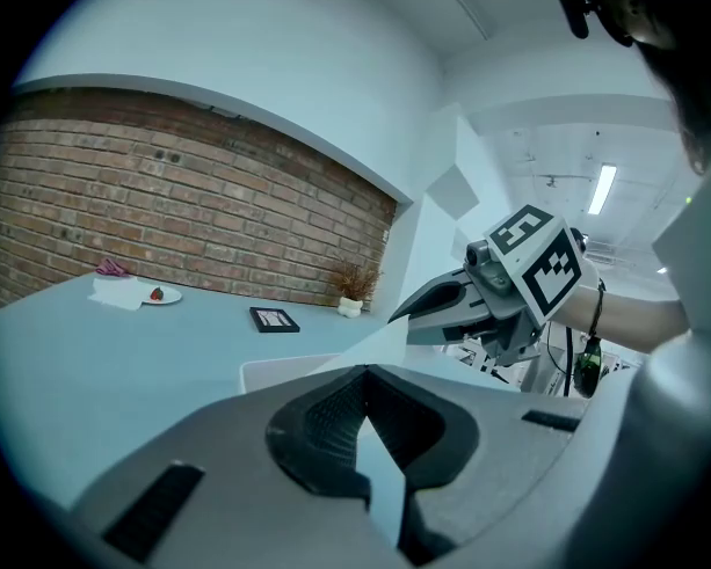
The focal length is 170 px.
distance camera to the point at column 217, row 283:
0.576 meters
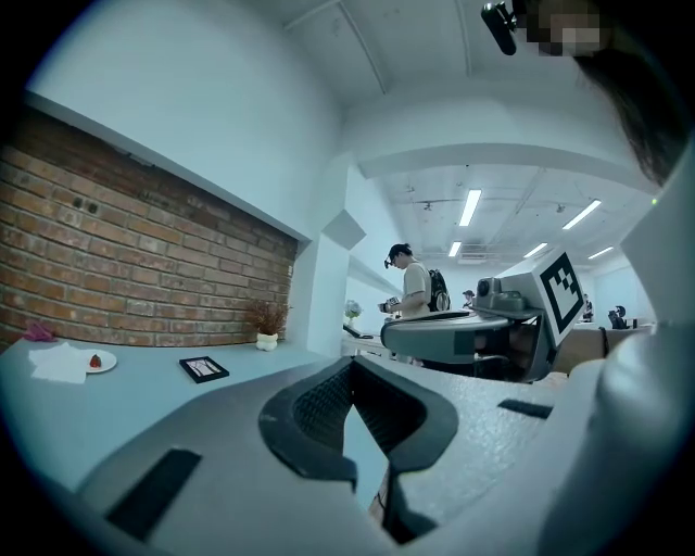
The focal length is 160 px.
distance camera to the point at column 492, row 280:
0.138 meters
